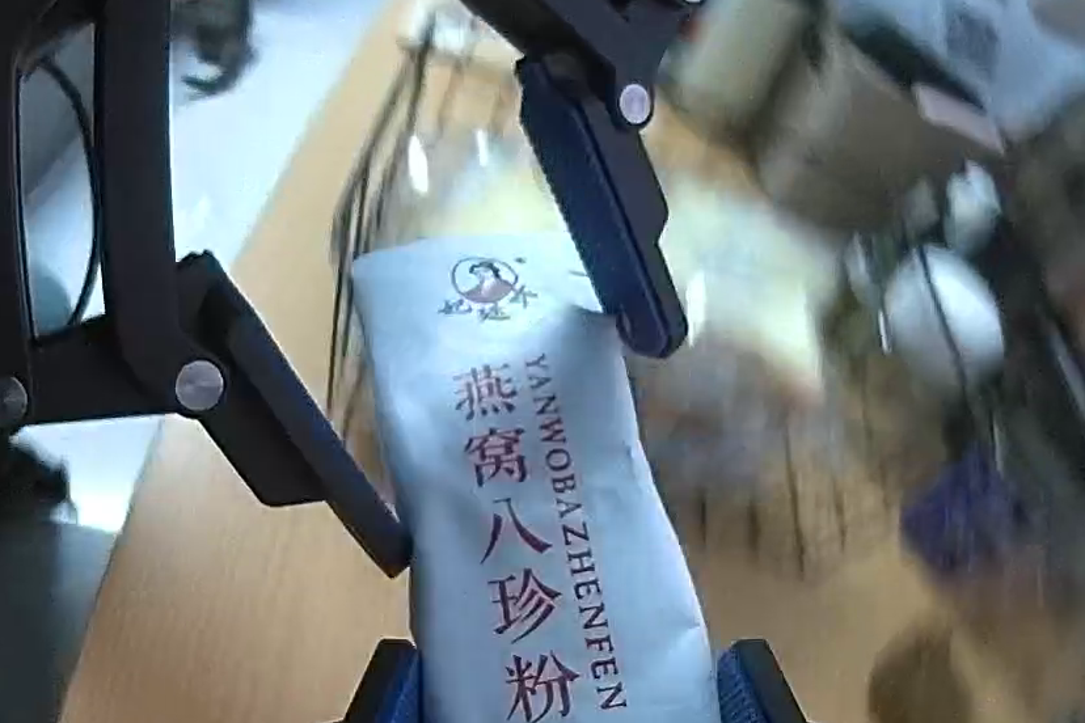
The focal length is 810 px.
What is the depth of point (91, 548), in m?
0.38
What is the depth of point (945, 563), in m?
0.42
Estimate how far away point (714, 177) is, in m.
0.59
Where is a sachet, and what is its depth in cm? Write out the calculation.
Position in the image: (549, 554)
Endpoints: (412, 627), (694, 591)
Span in pixels = √((694 - 412)² + (627 - 591)²) = 284 px
Physical span ≈ 4.9 cm
Depth = focal length · physical span / span in pixels = 810 · 4.9 / 284 = 14.0 cm
